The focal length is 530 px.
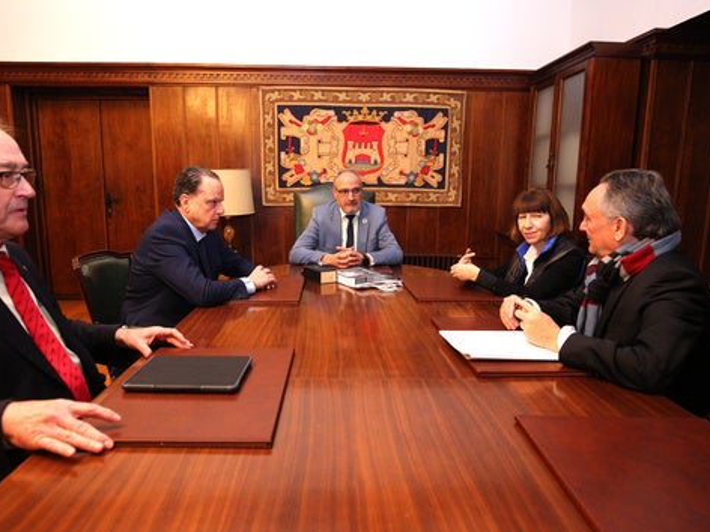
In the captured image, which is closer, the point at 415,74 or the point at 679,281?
the point at 679,281

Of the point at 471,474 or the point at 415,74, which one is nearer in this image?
the point at 471,474

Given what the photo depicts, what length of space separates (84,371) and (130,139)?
13.3 ft

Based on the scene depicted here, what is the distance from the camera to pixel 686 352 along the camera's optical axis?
126cm

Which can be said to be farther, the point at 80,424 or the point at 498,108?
the point at 498,108

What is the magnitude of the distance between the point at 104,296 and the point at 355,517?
1966 mm

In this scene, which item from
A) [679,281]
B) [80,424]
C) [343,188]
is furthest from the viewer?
[343,188]

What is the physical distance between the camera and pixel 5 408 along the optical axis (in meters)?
0.96

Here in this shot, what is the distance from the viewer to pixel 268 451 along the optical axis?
3.04ft

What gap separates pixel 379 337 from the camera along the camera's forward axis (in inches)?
64.3

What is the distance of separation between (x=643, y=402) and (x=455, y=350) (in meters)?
0.48

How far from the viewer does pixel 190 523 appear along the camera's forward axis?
28.8 inches

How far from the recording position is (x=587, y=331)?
67.0 inches

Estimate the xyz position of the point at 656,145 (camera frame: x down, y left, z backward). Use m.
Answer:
(-0.80, -1.98, -3.54)

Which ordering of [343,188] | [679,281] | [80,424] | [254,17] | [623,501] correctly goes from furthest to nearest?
[254,17] → [343,188] → [679,281] → [80,424] → [623,501]

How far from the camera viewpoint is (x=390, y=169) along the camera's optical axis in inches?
189

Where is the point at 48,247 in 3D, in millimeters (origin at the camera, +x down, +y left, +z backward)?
(-185, 3014, -5102)

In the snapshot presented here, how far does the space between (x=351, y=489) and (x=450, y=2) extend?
15.5ft

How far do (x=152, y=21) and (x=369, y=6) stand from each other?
188cm

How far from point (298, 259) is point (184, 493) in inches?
90.6

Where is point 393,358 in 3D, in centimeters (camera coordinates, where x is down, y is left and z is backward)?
(25, -10, -144)

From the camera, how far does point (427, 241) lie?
493 cm

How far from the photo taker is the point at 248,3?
453cm
